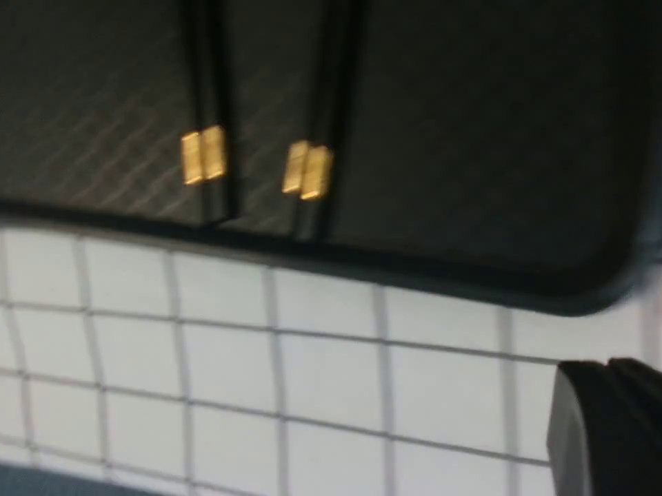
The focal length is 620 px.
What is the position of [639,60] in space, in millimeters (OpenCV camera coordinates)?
(99, -60, 200)

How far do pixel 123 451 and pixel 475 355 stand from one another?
0.632ft

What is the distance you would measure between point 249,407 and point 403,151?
0.137m

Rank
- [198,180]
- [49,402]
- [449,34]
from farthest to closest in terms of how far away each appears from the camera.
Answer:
1. [49,402]
2. [198,180]
3. [449,34]

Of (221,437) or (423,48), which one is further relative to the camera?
(221,437)

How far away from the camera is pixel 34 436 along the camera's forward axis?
34.7cm

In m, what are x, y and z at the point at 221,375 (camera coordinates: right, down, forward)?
(-0.051, 0.059, 0.290)

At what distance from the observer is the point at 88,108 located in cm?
28.6

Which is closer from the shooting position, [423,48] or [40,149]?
[423,48]

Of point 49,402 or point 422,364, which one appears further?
point 49,402

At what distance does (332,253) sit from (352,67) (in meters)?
0.072

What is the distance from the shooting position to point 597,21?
206mm

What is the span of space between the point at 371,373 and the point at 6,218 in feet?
0.653

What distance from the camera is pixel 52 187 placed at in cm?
30.2

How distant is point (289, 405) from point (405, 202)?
0.353 ft

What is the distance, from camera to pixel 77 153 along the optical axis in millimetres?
293

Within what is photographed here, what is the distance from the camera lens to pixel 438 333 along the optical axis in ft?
0.804

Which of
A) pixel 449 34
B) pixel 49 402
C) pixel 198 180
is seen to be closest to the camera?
pixel 449 34

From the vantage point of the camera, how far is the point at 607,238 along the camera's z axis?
210mm

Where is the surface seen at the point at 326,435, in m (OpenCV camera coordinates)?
(-0.002, 0.082, 0.273)

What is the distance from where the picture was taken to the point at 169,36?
265 millimetres

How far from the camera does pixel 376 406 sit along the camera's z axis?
26.1 cm
